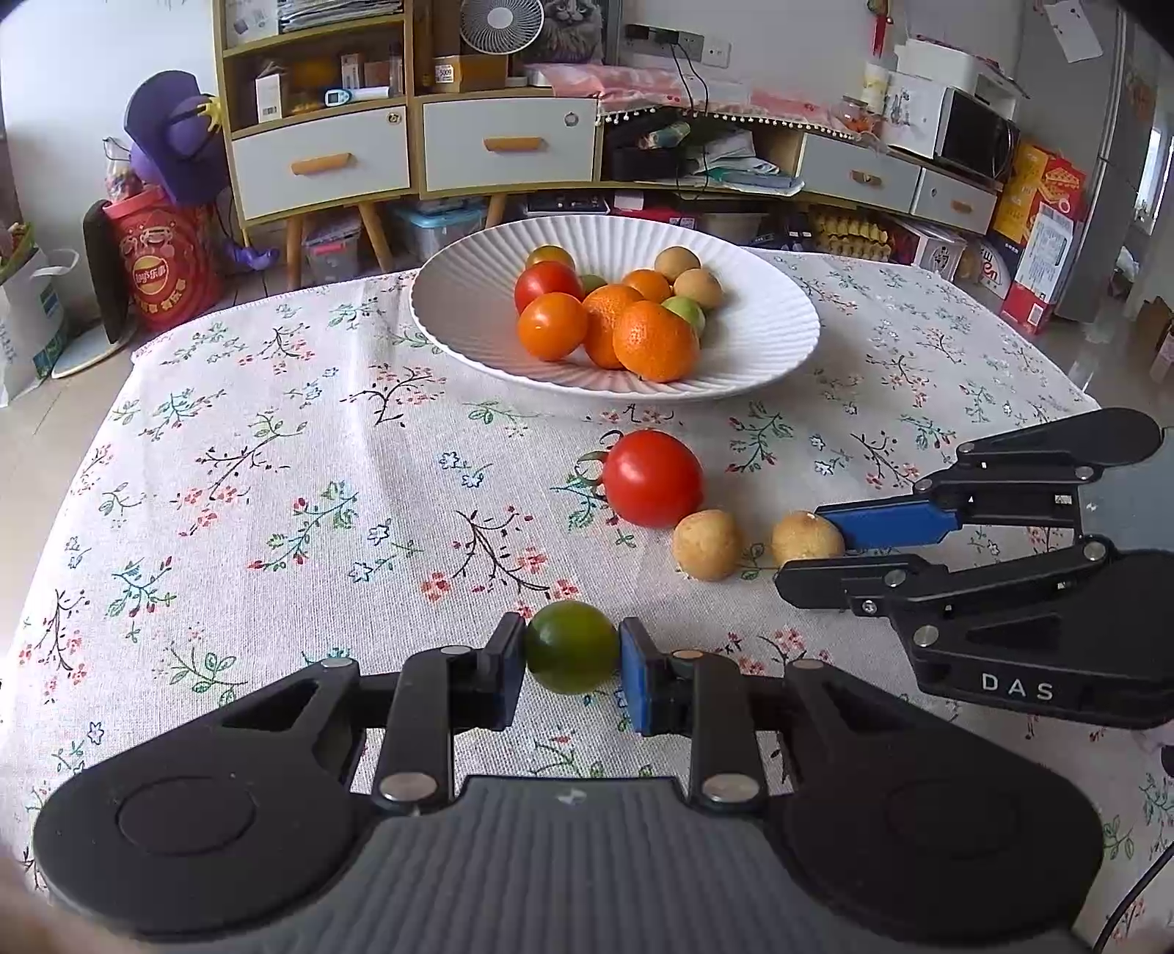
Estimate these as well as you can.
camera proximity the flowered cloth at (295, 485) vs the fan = flowered cloth
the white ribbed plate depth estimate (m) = 0.252
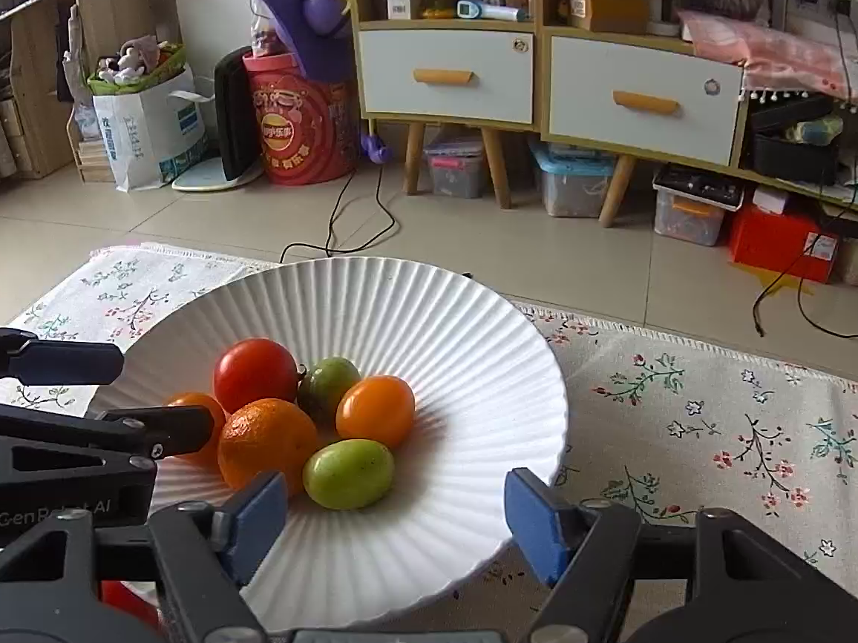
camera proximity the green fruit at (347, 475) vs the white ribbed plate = green fruit
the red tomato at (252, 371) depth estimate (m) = 0.231
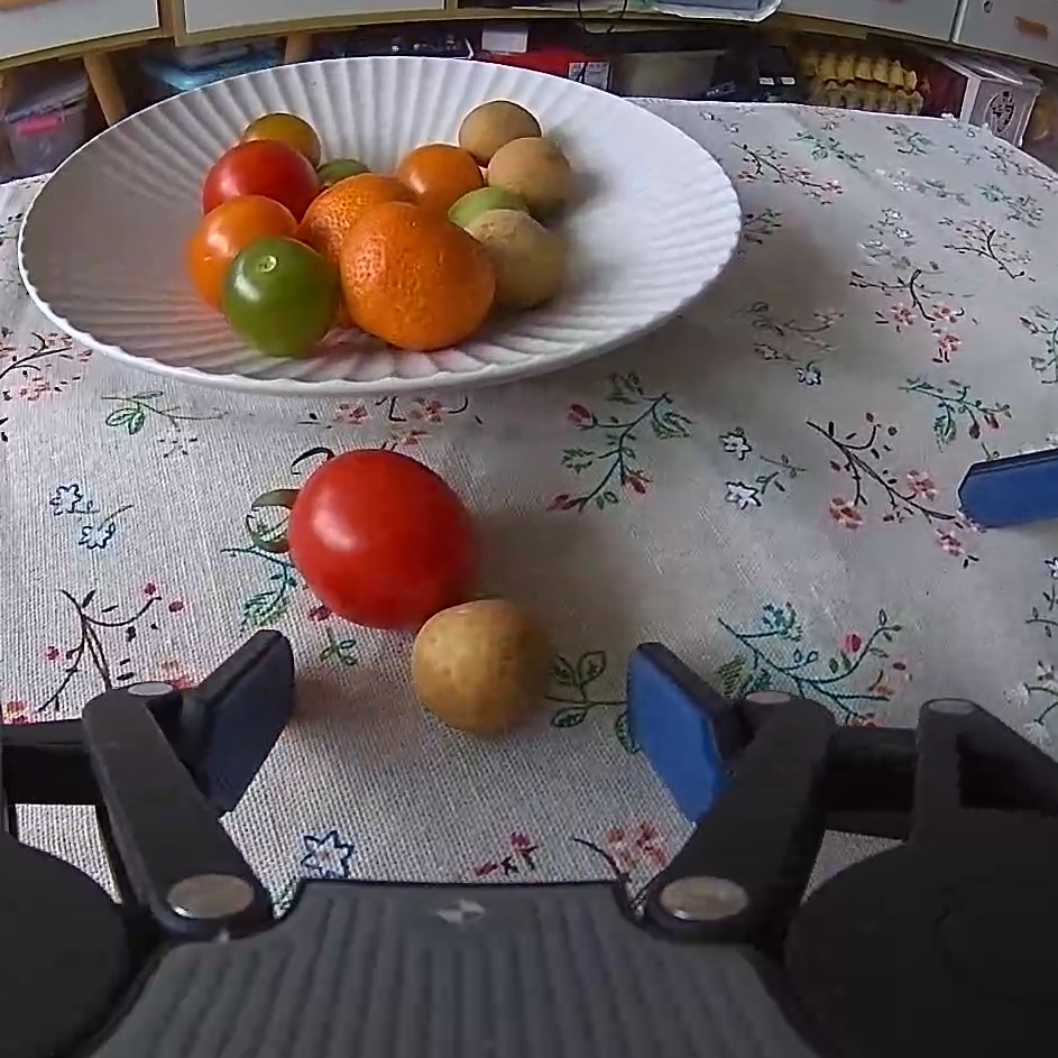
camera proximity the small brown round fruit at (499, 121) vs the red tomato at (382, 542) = red tomato
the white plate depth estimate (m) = 0.227
